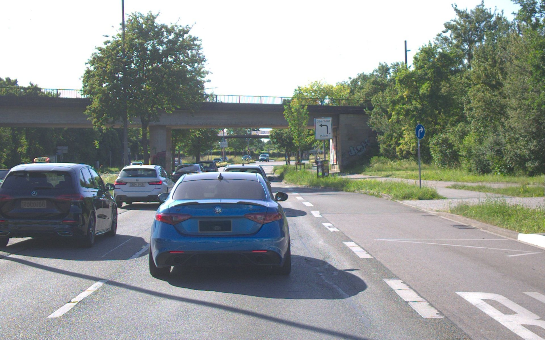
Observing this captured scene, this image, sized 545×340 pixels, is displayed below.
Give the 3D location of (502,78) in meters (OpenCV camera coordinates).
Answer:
(12.06, -4.55, 50.63)

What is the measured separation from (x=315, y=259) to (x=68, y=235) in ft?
13.5

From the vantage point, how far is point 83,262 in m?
15.4

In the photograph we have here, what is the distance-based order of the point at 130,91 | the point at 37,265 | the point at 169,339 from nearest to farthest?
the point at 169,339 → the point at 37,265 → the point at 130,91

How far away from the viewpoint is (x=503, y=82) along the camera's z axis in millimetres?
50740

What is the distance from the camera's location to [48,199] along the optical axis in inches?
639

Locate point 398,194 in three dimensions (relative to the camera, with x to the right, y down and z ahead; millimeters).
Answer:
(5185, 1147, 39607)

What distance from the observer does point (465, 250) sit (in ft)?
57.2

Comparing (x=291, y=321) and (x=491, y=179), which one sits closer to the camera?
(x=291, y=321)

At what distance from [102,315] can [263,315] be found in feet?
5.45

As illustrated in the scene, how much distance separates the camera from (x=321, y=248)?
17935 millimetres

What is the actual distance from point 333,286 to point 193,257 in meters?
2.00

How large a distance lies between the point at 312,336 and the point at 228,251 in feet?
9.69

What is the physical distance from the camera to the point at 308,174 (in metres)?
61.8

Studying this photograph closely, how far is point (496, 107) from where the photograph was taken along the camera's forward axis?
51617mm

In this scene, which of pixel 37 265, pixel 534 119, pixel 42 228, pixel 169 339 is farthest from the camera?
pixel 534 119

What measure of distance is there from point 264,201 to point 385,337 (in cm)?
393

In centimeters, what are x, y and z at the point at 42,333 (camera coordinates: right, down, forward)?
(-209, 152, 893)

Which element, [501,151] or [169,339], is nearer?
[169,339]

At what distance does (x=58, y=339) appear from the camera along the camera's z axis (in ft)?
28.2

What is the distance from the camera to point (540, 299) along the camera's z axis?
11.3m

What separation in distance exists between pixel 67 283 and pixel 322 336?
5.07 meters

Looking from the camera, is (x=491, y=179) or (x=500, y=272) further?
(x=491, y=179)
